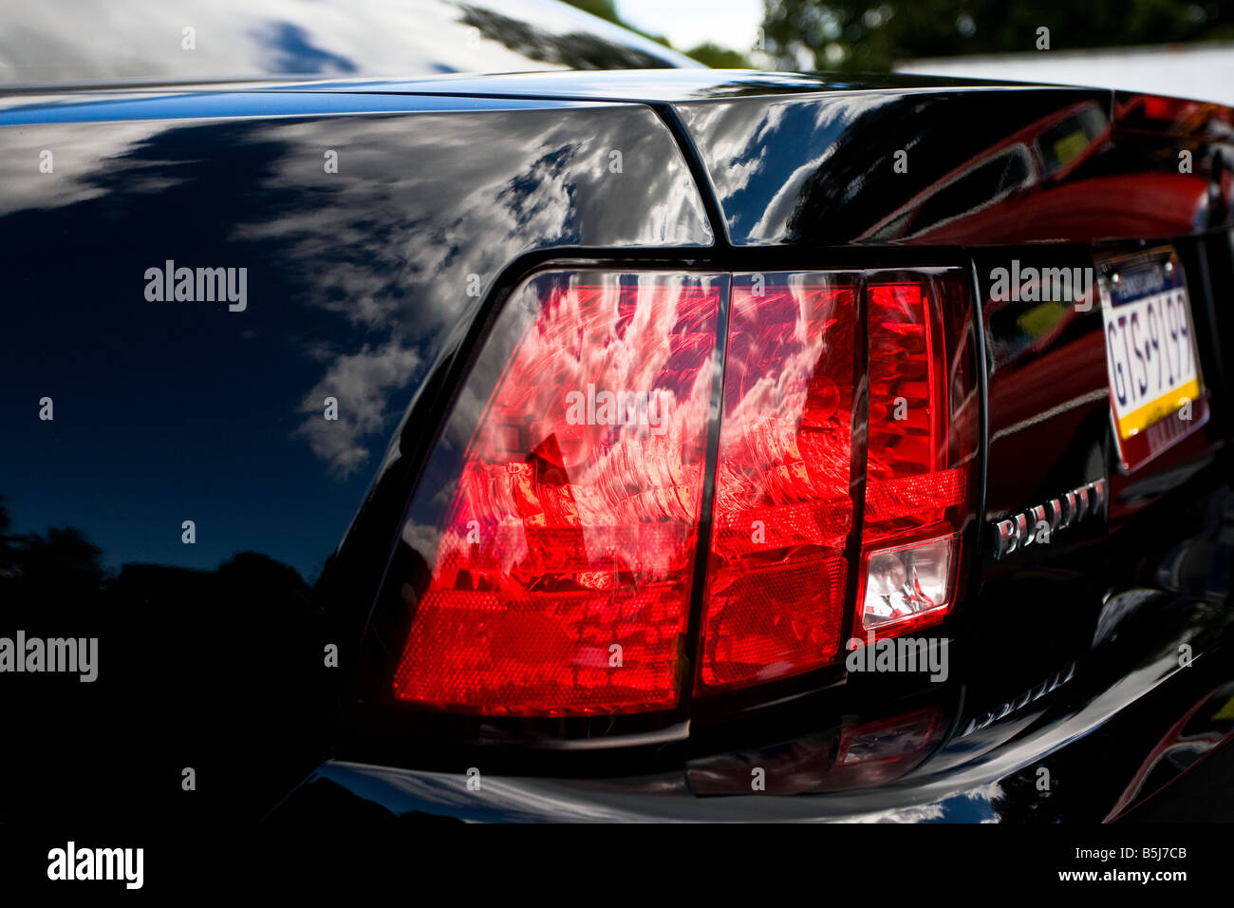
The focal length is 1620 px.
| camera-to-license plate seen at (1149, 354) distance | 122.4 cm. |
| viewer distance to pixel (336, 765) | 88.7 cm. |
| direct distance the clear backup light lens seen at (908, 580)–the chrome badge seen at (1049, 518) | 14.0 cm. |
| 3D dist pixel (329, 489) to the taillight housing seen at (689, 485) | 19.6 cm. |
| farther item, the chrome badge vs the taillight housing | The chrome badge. |
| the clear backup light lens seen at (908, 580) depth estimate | 95.3 cm. |
